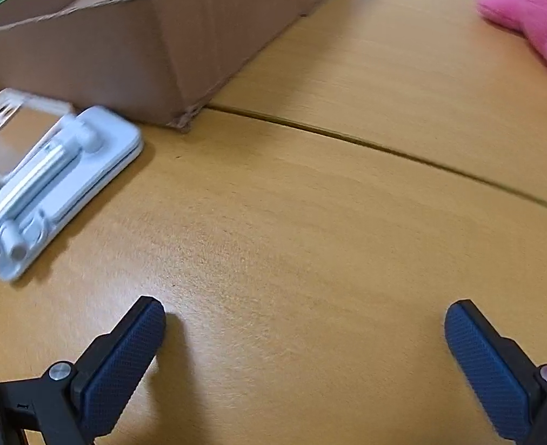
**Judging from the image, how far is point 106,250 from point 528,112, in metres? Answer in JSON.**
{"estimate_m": 0.269}

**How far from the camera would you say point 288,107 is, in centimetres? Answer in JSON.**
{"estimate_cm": 18.0}

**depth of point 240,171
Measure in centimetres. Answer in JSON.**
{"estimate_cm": 15.6}

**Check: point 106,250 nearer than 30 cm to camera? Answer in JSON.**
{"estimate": true}

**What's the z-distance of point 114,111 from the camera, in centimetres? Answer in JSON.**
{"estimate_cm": 19.0}

